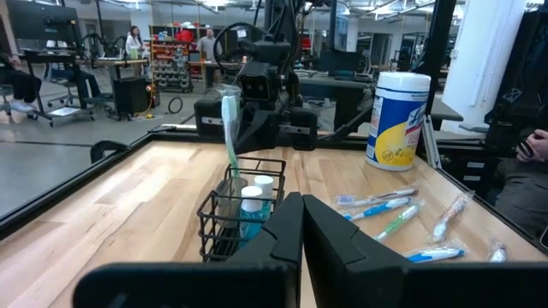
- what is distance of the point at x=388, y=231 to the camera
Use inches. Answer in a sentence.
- It's about 16.8 in away.
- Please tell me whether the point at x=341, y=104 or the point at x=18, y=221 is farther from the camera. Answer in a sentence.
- The point at x=341, y=104 is the farther one.
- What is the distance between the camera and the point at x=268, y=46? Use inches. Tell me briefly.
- About 17.6 in.
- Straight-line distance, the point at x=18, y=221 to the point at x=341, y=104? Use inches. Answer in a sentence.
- My estimate is 39.3 in.
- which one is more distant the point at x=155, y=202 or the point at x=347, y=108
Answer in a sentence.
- The farther one is the point at x=347, y=108.
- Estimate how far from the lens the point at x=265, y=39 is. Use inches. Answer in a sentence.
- I'd estimate 18.7 in.
